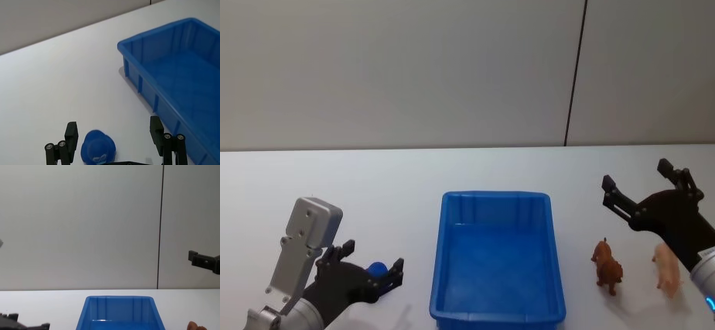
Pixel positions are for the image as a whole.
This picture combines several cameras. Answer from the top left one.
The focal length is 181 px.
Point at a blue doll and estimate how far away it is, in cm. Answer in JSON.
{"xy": [97, 150], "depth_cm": 22.3}
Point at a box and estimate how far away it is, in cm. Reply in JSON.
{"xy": [162, 31], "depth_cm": 34.7}
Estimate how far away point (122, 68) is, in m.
0.382
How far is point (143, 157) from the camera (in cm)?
24.7
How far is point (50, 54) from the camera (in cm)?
44.0
